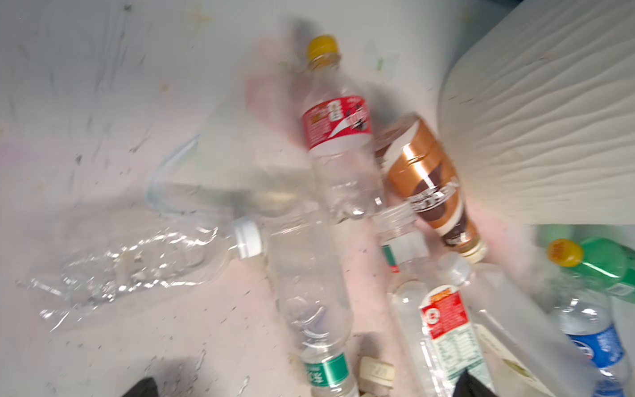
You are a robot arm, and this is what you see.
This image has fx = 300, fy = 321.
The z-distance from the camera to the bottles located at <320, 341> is 242 millimetres.
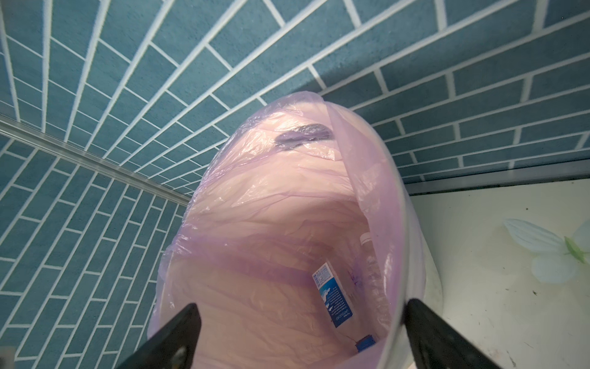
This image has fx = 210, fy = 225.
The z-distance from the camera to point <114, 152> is 563 millimetres.
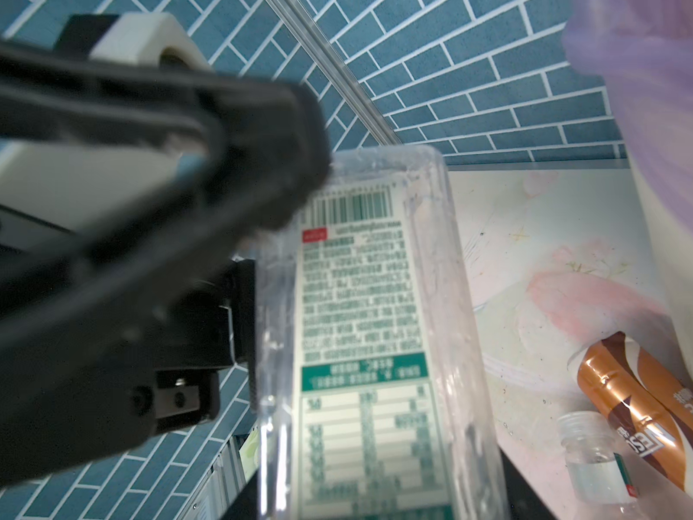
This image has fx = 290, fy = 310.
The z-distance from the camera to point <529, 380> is 305 millimetres.
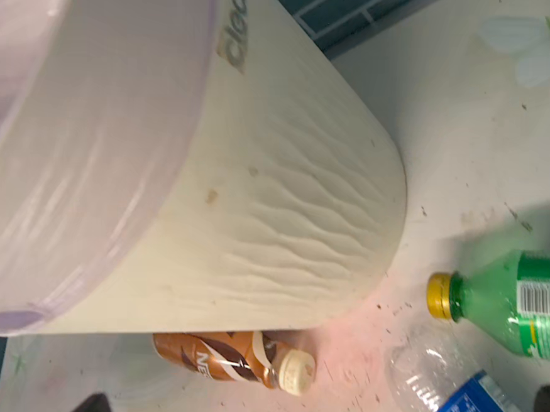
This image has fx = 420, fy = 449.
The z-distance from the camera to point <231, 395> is 447 millimetres.
